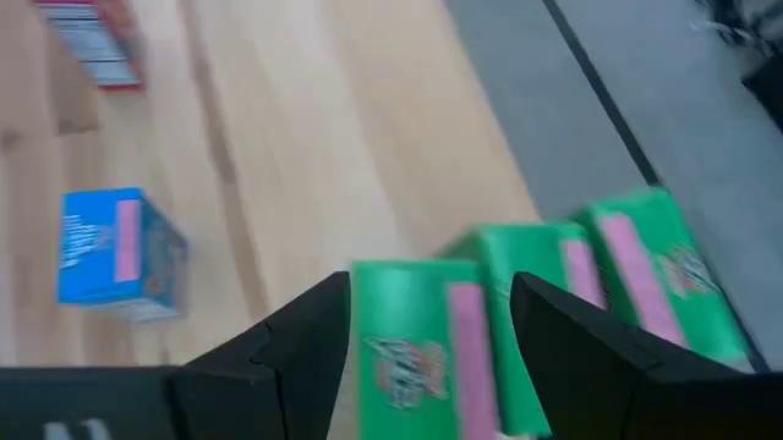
fingertip-to-blue box at column 124, row 248 distance:
0.228 m
